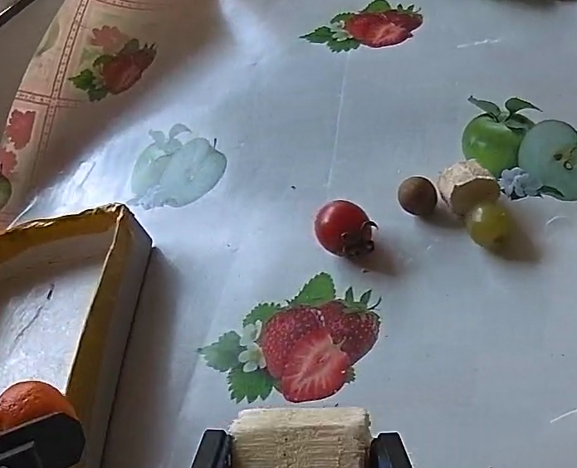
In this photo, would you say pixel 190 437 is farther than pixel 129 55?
No

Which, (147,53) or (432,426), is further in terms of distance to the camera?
(147,53)

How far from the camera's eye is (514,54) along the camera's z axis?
329 mm

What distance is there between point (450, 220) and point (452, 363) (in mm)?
89

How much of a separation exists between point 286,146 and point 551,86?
0.617 ft

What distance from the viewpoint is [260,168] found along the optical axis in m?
0.352

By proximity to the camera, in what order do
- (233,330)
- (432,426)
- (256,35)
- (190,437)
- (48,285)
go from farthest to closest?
(256,35) > (48,285) > (233,330) > (190,437) > (432,426)

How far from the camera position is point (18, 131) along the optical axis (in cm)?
46.3

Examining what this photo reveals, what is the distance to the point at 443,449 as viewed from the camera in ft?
0.621

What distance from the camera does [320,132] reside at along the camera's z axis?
34.7cm

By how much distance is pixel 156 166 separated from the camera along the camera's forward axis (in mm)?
398

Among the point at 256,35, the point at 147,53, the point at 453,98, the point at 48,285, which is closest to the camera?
the point at 453,98

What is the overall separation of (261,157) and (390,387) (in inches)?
7.70

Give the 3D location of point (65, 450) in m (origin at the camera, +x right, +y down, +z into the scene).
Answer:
(-0.078, 0.072, 0.152)

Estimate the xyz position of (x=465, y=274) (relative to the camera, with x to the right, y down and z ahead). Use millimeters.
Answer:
(89, 19, 248)

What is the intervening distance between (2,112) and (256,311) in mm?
1301

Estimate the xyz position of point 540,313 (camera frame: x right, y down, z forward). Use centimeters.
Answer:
(11.8, 3.4, 21.7)

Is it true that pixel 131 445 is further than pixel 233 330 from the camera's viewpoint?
No

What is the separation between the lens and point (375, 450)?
0.348ft

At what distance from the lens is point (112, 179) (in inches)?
16.34

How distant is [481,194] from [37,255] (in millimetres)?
317

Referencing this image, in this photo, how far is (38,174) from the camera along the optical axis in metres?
0.469

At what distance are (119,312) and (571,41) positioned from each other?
368 millimetres
